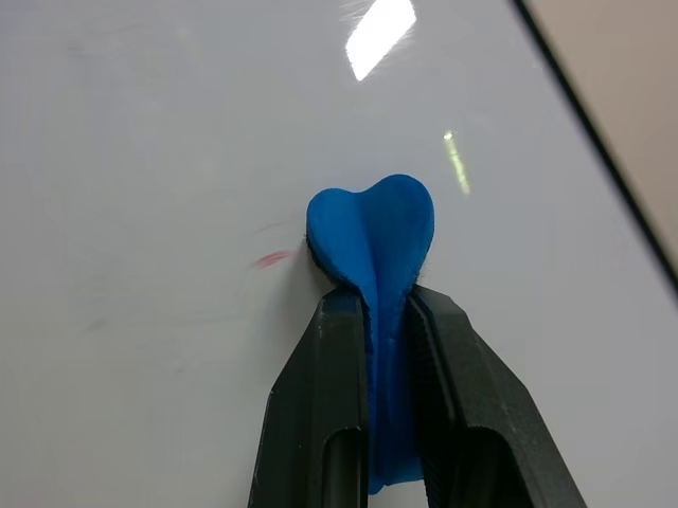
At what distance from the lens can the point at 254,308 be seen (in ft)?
0.37

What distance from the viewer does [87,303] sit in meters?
0.12

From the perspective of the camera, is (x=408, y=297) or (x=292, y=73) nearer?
(x=408, y=297)

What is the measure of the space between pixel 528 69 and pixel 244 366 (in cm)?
12.2

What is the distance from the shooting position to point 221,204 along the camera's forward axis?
11.8cm

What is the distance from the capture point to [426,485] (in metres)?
0.07

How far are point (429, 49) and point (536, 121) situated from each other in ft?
0.13

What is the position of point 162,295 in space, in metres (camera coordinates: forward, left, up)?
(0.114, 0.047, -0.012)

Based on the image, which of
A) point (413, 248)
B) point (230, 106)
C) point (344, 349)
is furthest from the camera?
point (230, 106)

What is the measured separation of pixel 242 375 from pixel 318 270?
0.03 m

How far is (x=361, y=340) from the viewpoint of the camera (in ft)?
0.23

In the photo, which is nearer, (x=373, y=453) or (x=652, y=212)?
(x=373, y=453)

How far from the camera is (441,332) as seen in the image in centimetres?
7.3

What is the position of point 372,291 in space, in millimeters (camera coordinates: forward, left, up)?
(91, -8, -8)

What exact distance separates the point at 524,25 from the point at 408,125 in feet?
0.17

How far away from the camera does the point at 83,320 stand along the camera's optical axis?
0.374 feet

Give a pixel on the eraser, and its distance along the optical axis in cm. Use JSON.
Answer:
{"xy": [373, 239], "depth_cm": 10.0}

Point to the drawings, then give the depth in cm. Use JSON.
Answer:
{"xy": [273, 259], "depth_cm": 11.5}

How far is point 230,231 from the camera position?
11.7cm
